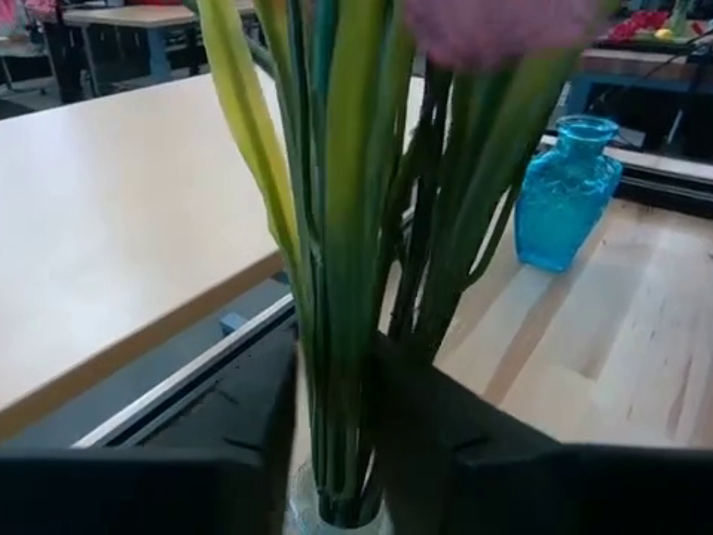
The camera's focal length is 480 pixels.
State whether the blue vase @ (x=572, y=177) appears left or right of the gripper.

right

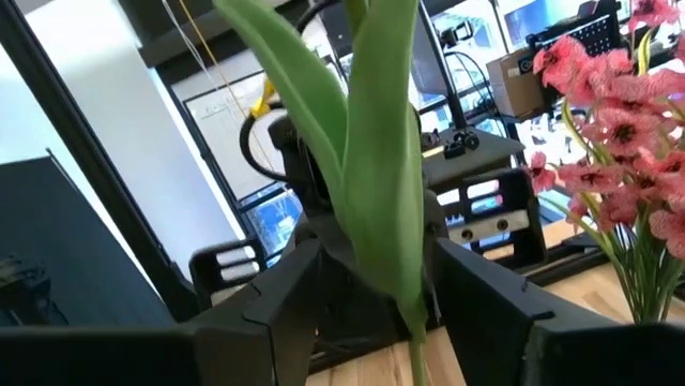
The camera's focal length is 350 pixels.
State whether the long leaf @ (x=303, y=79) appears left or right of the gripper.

left

